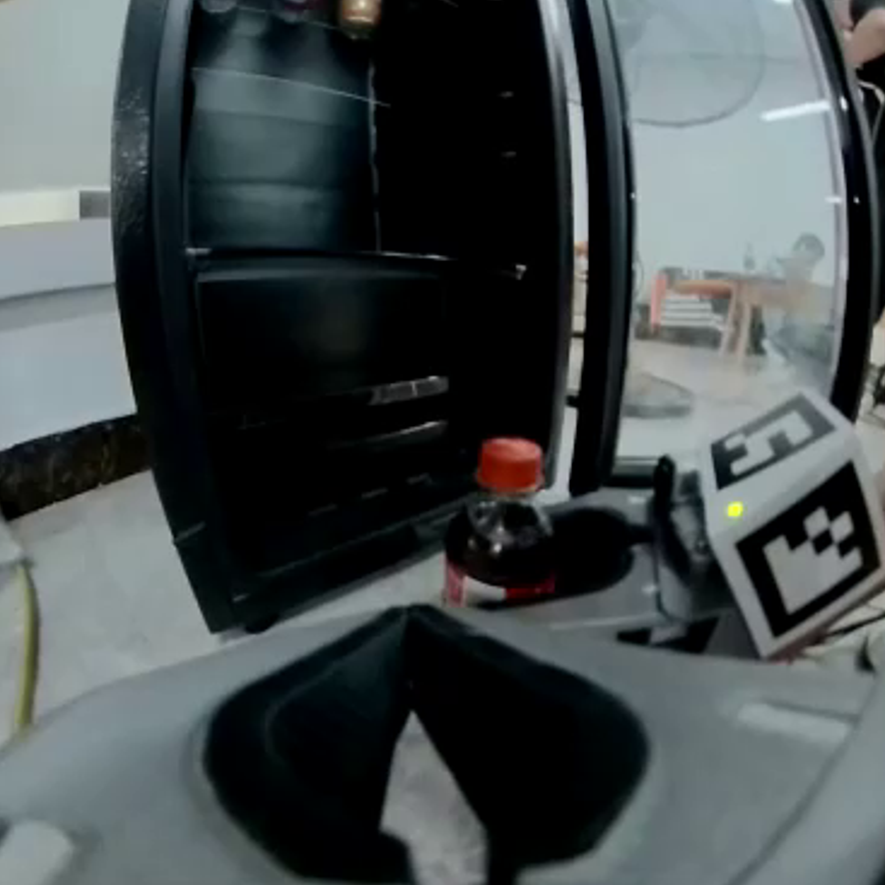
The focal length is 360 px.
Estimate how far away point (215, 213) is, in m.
0.400
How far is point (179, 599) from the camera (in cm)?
27.2
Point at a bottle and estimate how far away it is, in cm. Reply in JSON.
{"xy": [502, 555], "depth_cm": 15.9}
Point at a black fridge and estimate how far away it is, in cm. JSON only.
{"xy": [350, 223], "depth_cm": 50.0}
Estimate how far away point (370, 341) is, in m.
0.415
